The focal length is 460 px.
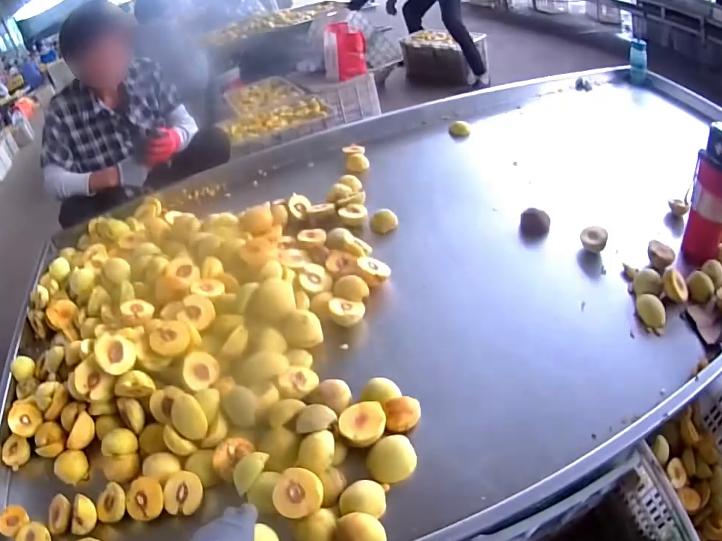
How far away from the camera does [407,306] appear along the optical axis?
806 mm

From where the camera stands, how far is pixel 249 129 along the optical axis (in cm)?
189.6

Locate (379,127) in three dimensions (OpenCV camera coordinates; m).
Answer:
(0.069, -0.427, 1.349)

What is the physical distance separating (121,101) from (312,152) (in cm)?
60.2

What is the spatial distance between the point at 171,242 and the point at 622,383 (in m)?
0.89

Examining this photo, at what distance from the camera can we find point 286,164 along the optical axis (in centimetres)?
125.6

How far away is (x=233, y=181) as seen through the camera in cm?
123.2

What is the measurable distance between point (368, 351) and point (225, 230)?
16.40 inches

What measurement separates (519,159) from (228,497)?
3.404 feet

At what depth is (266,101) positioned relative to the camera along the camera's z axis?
2.23 metres

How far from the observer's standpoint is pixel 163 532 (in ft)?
1.69

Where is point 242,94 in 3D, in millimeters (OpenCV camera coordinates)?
(-611, -986, 2366)

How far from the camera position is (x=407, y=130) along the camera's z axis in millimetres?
1323

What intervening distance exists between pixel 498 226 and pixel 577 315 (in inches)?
11.31

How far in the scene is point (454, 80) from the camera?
2732mm

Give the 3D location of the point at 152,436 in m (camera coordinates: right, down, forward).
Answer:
(-0.298, 0.245, 0.592)

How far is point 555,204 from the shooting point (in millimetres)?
979
